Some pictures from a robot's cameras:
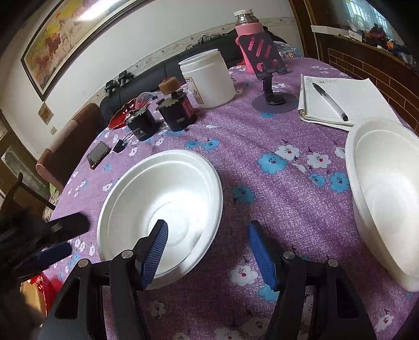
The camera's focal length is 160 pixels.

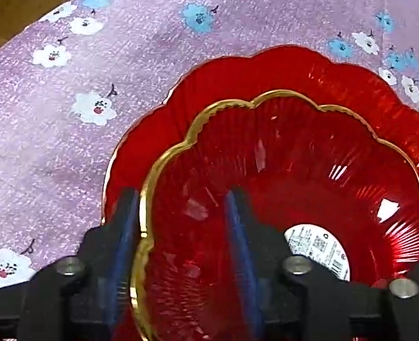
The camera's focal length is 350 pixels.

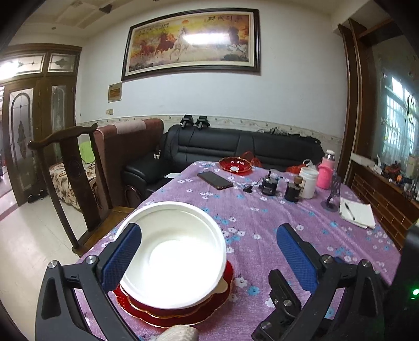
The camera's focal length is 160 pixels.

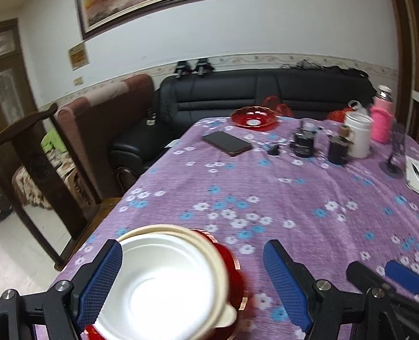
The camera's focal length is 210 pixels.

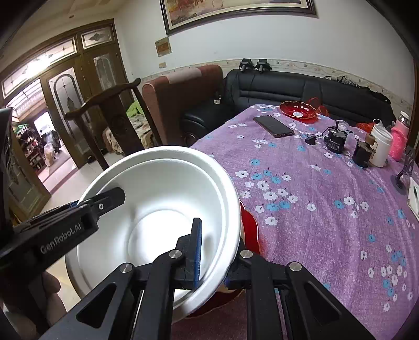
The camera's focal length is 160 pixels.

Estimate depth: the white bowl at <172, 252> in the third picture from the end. 0.229 m or so.
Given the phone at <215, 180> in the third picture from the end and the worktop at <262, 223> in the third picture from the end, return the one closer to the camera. Looks like the worktop.
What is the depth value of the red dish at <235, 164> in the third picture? 0.842 m from the camera.
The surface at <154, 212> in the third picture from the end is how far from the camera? It's about 0.230 m away.
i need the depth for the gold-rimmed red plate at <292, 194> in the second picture The depth is 0.171 m.
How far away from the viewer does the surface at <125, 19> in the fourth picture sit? It's 1.539 m away.
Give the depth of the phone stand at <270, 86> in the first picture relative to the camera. Somewhere near 0.229 m.
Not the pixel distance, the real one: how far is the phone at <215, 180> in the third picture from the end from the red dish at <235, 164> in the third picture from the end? It comes to 0.231 m.
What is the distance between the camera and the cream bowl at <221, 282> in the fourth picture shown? The depth is 0.176 m.
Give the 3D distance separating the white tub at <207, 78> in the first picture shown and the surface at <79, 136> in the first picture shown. Around 1.536 m, point to point.
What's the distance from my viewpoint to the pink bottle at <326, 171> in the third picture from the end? 0.606 m.
